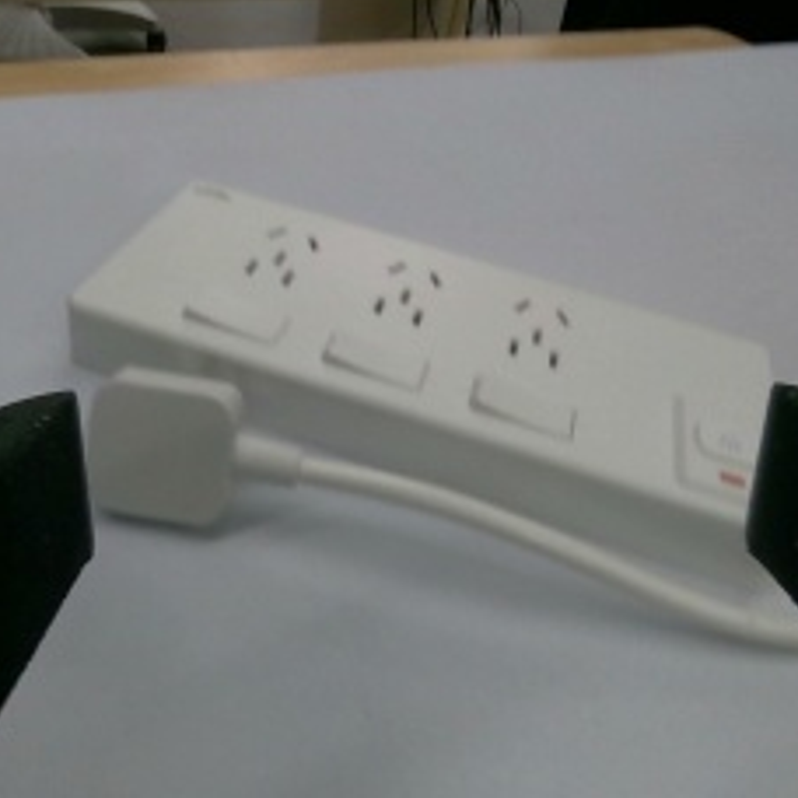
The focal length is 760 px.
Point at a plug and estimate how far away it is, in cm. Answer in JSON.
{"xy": [162, 442], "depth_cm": 18.9}
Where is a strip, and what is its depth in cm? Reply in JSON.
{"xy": [421, 334], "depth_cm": 23.5}
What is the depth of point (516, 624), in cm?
19.1
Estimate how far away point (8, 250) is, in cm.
28.0
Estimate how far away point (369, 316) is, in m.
0.238
